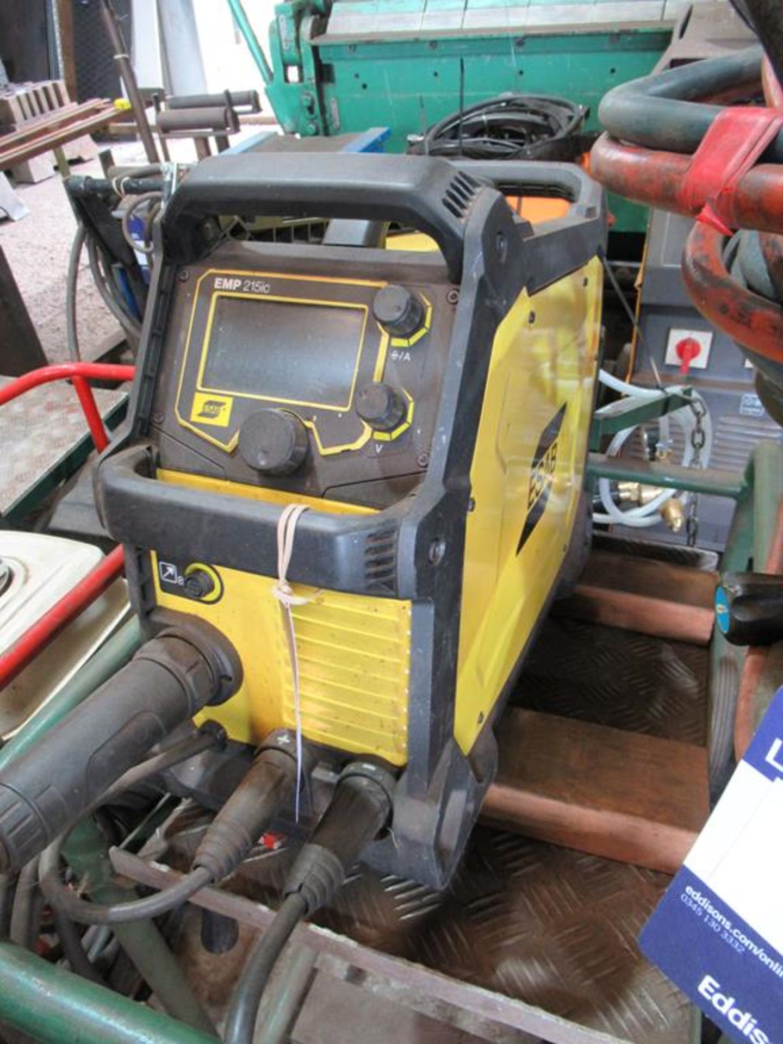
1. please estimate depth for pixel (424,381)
Roughly 2.7 feet.
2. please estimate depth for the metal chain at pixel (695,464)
Roughly 4.9 feet.
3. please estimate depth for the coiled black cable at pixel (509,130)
Roughly 5.3 feet.
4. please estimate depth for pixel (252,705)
Roughly 3.1 feet.
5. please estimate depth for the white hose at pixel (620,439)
Roughly 4.9 feet.
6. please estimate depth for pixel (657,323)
Roughly 5.0 feet.
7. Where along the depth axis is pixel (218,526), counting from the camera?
Roughly 2.7 feet.
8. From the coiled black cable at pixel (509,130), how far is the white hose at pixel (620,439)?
Roughly 1.7 feet.
